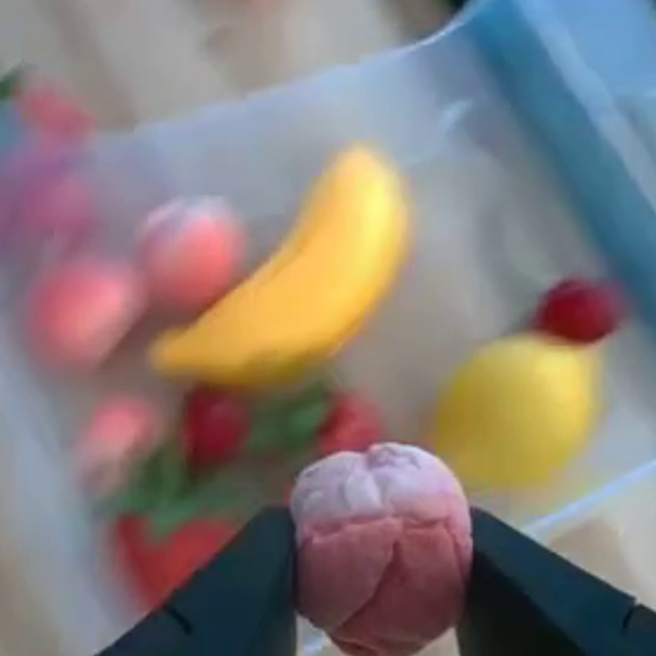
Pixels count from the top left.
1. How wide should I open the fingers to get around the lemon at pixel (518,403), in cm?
4.6 cm.
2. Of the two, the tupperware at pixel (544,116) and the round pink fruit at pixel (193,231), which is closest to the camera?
The round pink fruit.
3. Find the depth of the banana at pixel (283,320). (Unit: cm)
22.0 cm.
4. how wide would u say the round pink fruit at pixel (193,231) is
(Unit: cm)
3.1 cm.
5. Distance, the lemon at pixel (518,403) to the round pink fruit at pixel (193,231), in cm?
10.5 cm.
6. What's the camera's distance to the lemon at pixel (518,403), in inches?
8.5 in.
